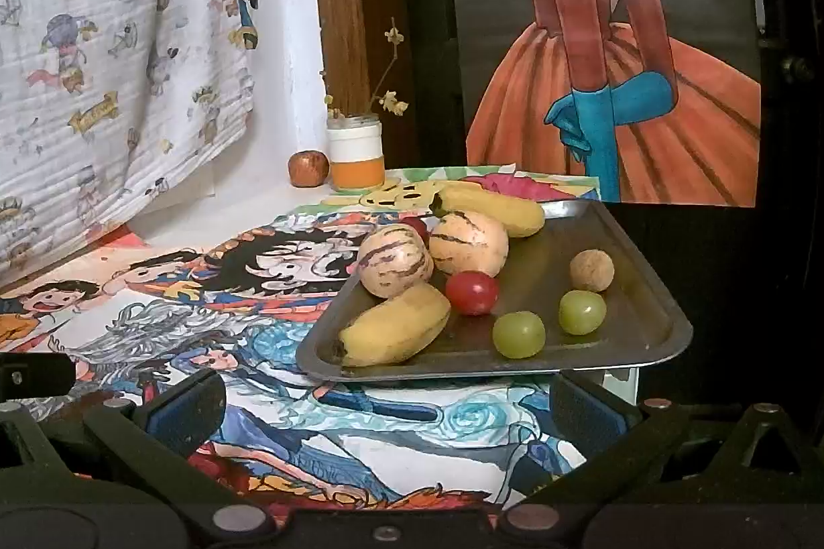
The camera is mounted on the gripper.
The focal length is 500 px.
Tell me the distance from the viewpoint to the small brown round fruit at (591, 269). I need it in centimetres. About 29.2 cm from the camera.
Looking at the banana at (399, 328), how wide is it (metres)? roughly 0.030 m
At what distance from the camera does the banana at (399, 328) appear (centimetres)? Close to 24.1 cm.
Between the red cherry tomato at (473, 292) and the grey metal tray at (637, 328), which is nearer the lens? Should be the grey metal tray.
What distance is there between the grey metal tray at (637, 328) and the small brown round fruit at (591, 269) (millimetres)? Looks like 55 mm.
